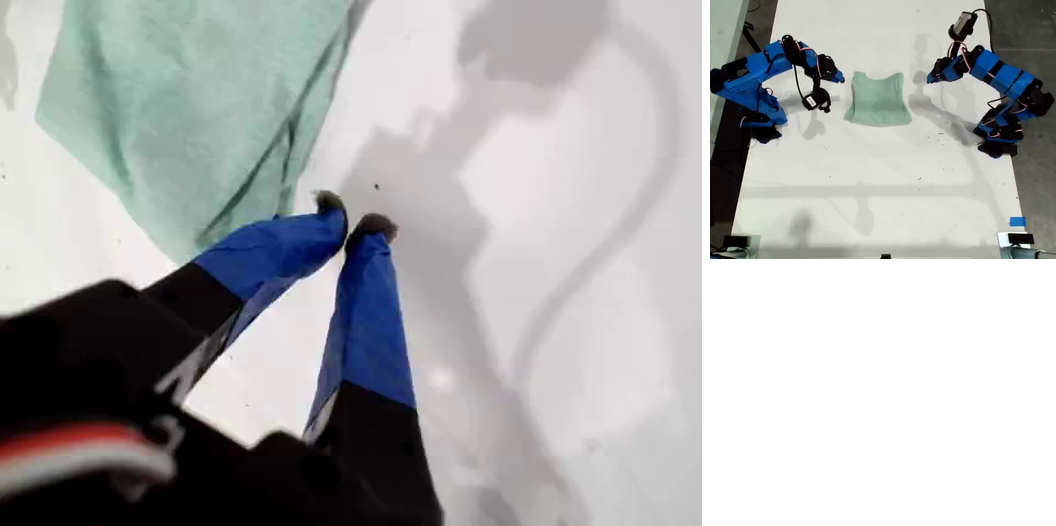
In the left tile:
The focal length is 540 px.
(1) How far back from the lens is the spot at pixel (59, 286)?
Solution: 382mm
